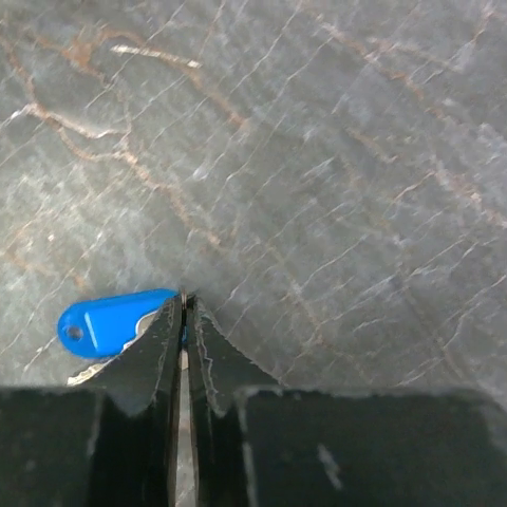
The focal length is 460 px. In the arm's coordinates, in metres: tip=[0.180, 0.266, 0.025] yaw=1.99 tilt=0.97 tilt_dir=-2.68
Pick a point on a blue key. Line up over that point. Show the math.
Blue key: at (99, 322)
Going straight down, the gripper lands at: (186, 304)
Error right in the picture ~ -0.029 m
Error up in the picture ~ -0.006 m
Picture right, in the arm's axes = (cos(yaw), sin(yaw)) = (cos(1.99), sin(1.99)) = (-0.407, 0.913)
Picture up, in the arm's axes = (-sin(yaw), cos(yaw)) = (-0.913, -0.407)
Move = error right * picture right + error up * picture up = -0.029 * (-0.407, 0.913) + (-0.006) * (-0.913, -0.407) = (0.017, -0.024) m
Goal = tip + move = (0.180, 0.266) + (0.017, -0.024) = (0.197, 0.242) m
Distance to move = sqrt(0.017**2 + (-0.024)**2) = 0.029 m
Lined up already (within 0.02 m)? 0.029 >= 0.02, so no
